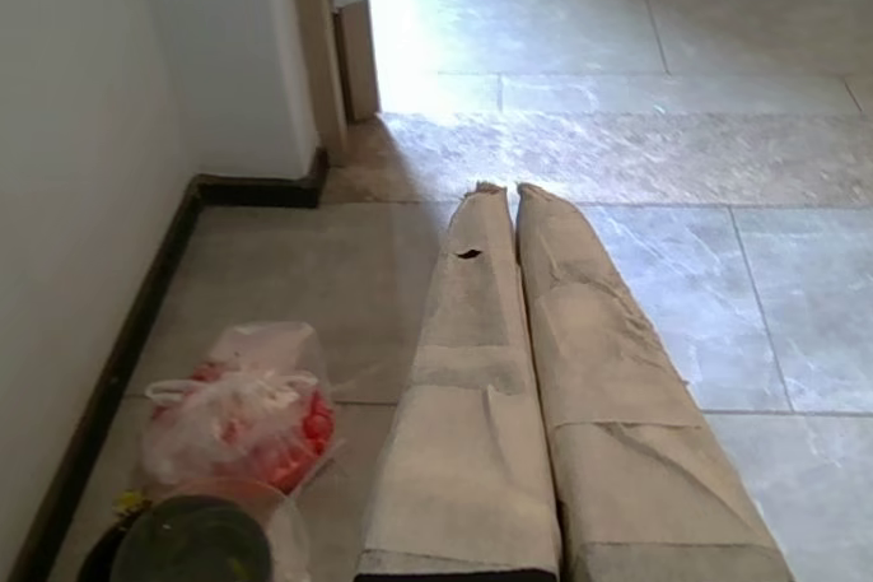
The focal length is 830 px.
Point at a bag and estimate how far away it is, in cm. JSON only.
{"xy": [242, 423], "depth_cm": 82.0}
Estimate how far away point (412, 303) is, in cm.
107.1
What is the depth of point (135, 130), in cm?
100.9
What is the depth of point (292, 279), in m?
1.108
